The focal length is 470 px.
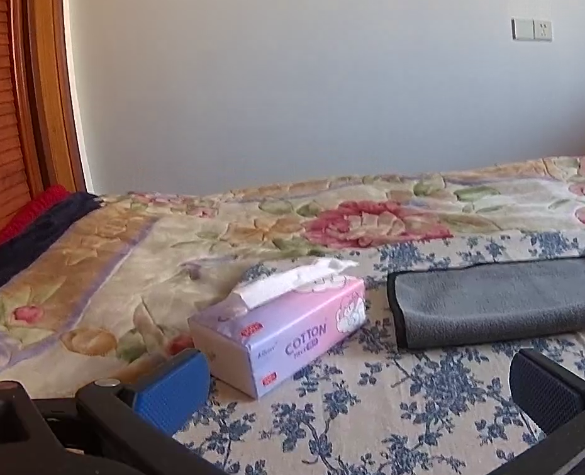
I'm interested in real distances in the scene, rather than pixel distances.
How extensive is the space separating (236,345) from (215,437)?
2.79 inches

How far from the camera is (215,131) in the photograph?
1702mm

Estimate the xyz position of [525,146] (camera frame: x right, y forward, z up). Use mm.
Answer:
(855, 1564, 343)

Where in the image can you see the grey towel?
(516, 299)

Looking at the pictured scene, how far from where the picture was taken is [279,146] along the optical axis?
1.692m

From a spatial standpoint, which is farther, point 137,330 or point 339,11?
point 339,11

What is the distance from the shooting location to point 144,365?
444 millimetres

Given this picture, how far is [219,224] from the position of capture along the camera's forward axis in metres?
0.862

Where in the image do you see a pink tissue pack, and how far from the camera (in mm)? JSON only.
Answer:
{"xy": [290, 331], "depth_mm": 364}

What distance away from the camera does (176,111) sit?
1.691 metres

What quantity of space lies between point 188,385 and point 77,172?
6.004 feet

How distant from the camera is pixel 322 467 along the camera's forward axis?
10.75 inches

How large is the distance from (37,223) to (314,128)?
110.0 cm

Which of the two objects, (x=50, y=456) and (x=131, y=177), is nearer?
(x=50, y=456)

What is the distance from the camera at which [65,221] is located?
79.3 cm

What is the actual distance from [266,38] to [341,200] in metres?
0.932

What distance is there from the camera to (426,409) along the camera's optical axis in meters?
0.311

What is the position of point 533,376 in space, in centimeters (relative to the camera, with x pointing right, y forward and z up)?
(6.4, 11.1, -3.8)

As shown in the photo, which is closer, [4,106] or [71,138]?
[4,106]
